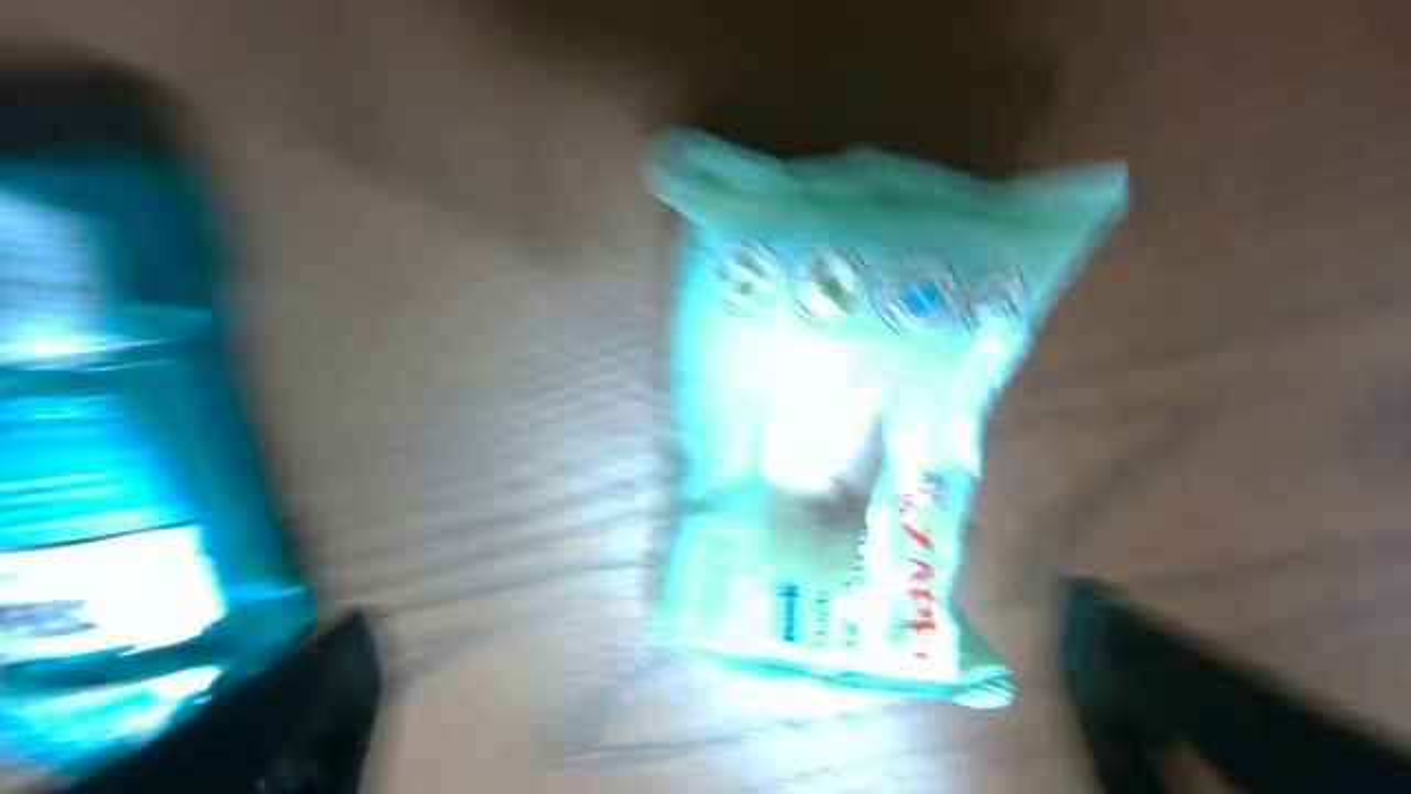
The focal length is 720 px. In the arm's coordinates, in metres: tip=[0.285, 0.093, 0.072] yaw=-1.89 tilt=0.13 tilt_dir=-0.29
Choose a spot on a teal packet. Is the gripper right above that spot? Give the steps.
Teal packet: at (878, 267)
Spot straight below the gripper: (701, 472)
Error right in the picture: about 0.031 m
Error up in the picture: about 0.045 m
Picture right, in the arm's axes = (cos(yaw), sin(yaw)) = (cos(-1.89), sin(-1.89)) = (-0.314, -0.949)
Picture up, in the arm's axes = (-sin(yaw), cos(yaw)) = (0.949, -0.314)
Move = error right * picture right + error up * picture up = 0.031 * (-0.314, -0.949) + 0.045 * (0.949, -0.314) = (0.033, -0.044) m
Target = tip + move = (0.285, 0.093) + (0.033, -0.044) = (0.318, 0.049) m
Distance to move = sqrt(0.033^2 + (-0.044)^2) = 0.055 m
Lined up (within 0.02 m)? 0.055 >= 0.02, so no
